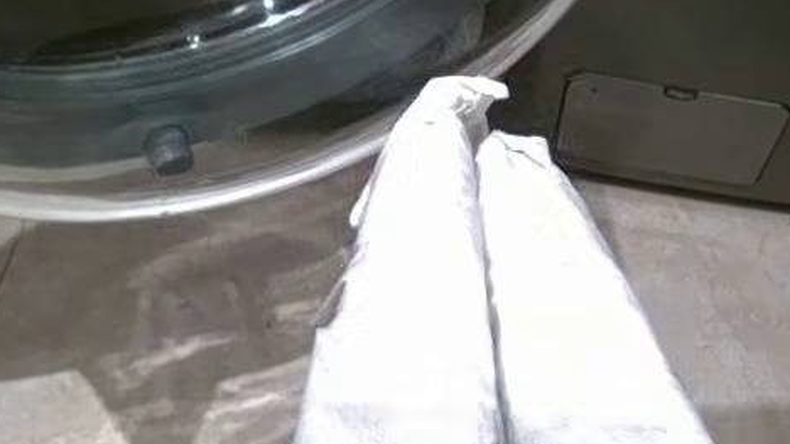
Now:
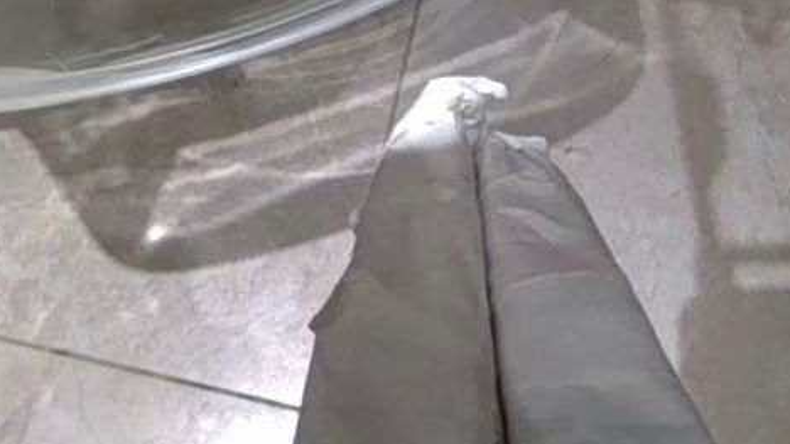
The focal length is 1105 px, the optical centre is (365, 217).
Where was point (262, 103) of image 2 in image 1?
[292, 341]
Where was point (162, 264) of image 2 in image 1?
out of view
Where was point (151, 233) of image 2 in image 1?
out of view
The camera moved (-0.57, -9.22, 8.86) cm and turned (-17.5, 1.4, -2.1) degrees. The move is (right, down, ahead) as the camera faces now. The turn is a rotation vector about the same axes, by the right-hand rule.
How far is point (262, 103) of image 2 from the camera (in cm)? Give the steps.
Same point in image 1: (292, 341)
Lens distortion: small
Corrected for the turn = (292, 341) rotated by (17.5, -1.4, 2.1) degrees = (265, -3)
Disparity in y = -3 - 103 = -106 px
Pixels from centre = -3 - 217 = -220 px
Depth = (focal length · move down - pixels from centre · move ahead) / disparity = (1105 · (-9.22) - (-220) · 8.86) / (-106) = (-10188.1 - (-1949.2)) / (-106) = -8238.9 / (-106) = 77.7 cm
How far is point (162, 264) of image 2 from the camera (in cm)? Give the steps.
Same point in image 1: out of view, so can't triangulate
Estimated depth ≈ 74.0 cm
